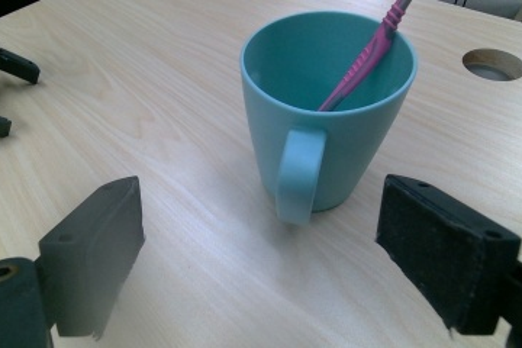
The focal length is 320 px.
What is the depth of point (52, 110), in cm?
31.9
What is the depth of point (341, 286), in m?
0.19
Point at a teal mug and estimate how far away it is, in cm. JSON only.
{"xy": [315, 147], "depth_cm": 13.6}
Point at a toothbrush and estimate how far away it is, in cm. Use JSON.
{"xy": [377, 47], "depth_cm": 16.5}
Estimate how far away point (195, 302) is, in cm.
19.2
